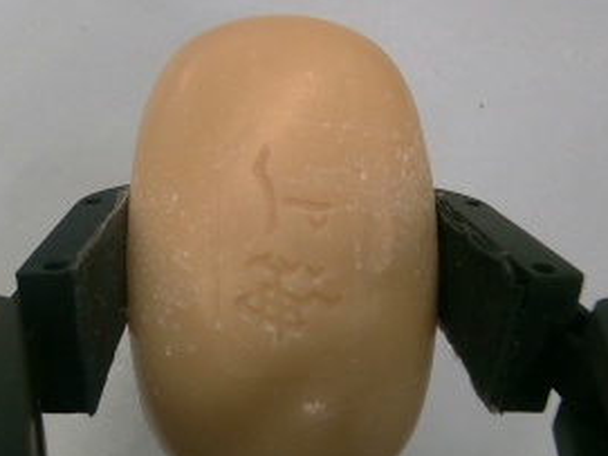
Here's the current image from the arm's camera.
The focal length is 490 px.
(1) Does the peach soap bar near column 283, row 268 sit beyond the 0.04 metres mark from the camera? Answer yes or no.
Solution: Yes.
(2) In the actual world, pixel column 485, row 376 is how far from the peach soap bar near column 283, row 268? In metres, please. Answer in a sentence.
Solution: The distance separating pixel column 485, row 376 and the peach soap bar near column 283, row 268 is roughly 0.038 metres.
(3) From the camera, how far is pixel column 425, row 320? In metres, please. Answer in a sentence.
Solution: In camera coordinates, pixel column 425, row 320 has a depth of 0.089 metres.
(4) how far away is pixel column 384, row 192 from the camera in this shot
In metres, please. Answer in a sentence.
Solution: From where the picture was taken, pixel column 384, row 192 is about 0.084 metres away.
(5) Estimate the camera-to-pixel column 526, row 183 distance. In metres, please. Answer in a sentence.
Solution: The range from the camera to pixel column 526, row 183 is 0.181 metres.
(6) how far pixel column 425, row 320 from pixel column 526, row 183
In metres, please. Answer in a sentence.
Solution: The vector from pixel column 425, row 320 to pixel column 526, row 183 has a length of 0.112 metres.
